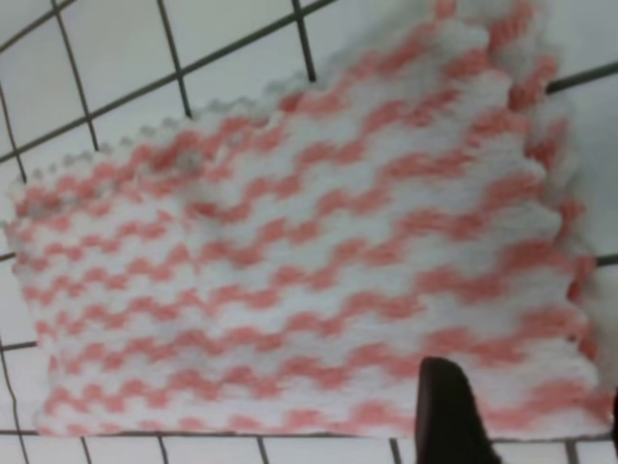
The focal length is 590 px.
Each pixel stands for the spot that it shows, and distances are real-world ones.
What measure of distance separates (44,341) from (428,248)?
0.171m

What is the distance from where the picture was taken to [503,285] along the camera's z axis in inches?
5.55

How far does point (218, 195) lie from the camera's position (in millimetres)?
183

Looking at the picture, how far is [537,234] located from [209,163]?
9.9 centimetres

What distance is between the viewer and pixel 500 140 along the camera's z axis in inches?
5.55

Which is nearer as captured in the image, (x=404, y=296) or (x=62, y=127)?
(x=404, y=296)

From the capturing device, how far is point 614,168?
13.5 centimetres

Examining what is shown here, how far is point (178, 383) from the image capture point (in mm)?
191

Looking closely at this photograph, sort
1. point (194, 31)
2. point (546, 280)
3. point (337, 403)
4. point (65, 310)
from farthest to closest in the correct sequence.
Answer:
point (65, 310), point (194, 31), point (337, 403), point (546, 280)

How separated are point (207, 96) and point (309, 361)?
9.1 centimetres

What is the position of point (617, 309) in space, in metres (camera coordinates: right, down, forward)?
(0.075, 0.014, 0.139)

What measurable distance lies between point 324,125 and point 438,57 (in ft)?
0.113

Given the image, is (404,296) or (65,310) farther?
(65,310)

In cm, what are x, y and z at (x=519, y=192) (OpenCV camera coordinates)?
(5.2, -1.3, 14.0)

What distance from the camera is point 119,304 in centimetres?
21.0

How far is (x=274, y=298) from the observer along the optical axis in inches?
6.88

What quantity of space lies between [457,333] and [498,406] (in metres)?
0.019

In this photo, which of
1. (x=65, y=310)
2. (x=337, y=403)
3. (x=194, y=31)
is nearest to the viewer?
(x=337, y=403)

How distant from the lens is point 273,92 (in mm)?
177

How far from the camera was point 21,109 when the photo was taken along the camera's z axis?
0.242m

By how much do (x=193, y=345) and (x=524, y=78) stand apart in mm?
124

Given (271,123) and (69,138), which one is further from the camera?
(69,138)

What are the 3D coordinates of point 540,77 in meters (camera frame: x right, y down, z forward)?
(0.057, -0.040, 0.139)
